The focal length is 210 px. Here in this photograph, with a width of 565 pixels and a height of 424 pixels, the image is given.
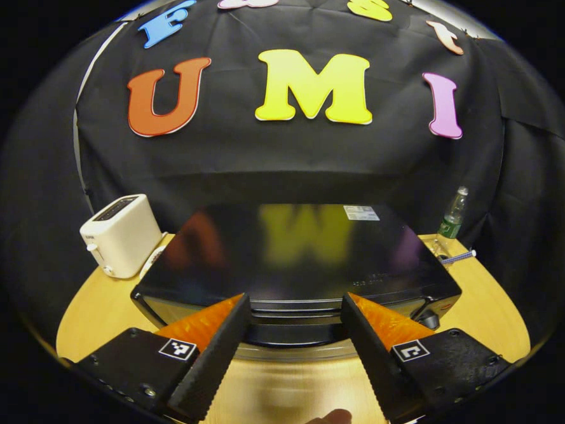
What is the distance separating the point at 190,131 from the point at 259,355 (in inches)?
24.08

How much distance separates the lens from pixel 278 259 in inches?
7.33

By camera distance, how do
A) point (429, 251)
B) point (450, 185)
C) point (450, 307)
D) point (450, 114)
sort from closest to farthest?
point (450, 307), point (429, 251), point (450, 114), point (450, 185)

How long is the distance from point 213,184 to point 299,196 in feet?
0.846

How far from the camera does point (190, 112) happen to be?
483 millimetres

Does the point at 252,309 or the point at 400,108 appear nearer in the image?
the point at 252,309

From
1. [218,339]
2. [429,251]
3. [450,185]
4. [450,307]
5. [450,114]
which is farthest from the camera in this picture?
[450,185]

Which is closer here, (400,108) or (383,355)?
(383,355)

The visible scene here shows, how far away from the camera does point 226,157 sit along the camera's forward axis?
1.784ft

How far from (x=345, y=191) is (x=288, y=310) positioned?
1.649 ft

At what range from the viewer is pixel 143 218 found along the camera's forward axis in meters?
0.449

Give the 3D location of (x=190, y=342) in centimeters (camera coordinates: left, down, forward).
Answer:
(4.8, 7.2, 7.3)

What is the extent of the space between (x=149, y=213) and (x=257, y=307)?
1.657 feet

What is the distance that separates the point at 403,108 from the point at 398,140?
127 mm

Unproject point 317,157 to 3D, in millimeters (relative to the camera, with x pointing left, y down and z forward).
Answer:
(-96, -175, 544)

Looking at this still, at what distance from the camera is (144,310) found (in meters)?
0.144

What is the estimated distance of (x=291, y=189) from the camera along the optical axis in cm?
58.0

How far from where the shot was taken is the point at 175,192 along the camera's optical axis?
0.582 meters

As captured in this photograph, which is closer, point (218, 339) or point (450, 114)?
point (218, 339)

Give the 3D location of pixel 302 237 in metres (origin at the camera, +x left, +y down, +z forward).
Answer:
(-0.022, 0.032, 0.220)

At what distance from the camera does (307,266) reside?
6.94 inches

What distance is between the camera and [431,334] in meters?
0.063

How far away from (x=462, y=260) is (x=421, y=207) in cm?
27.0
